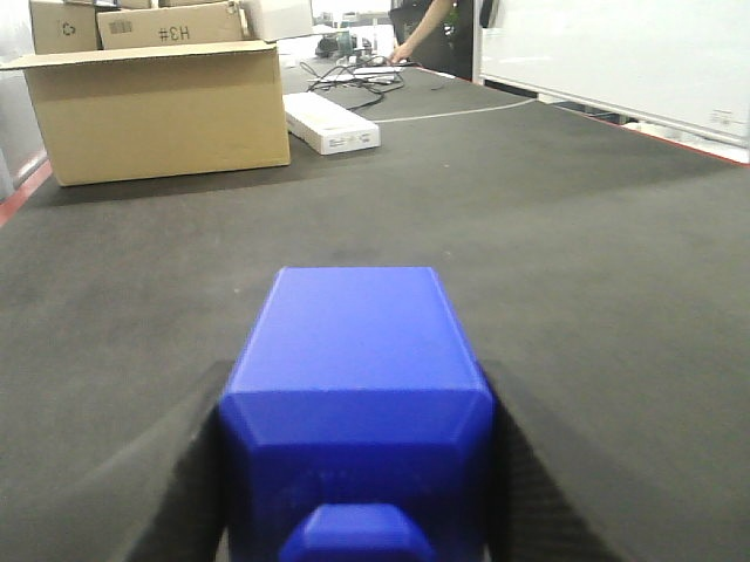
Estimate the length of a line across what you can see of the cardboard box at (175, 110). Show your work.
Actual span ≈ 43.7 cm
Opposite edges: (38, 120), (281, 103)
Span in the image = √((281 − 38)² + (120 − 103)²) = 244 px
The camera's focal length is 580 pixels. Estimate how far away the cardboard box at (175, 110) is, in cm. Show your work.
Distance from the camera = focal length × actual span ÷ span in the image = 580 × 43.7 ÷ 244 = 103.9 cm
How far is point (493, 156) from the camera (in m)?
1.165
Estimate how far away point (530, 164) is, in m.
1.098
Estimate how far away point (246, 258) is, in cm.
77.5
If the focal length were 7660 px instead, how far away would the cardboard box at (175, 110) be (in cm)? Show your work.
Distance from the camera = focal length × actual span ÷ span in the image = 7660 × 43.7 ÷ 244 = 1371.9 cm
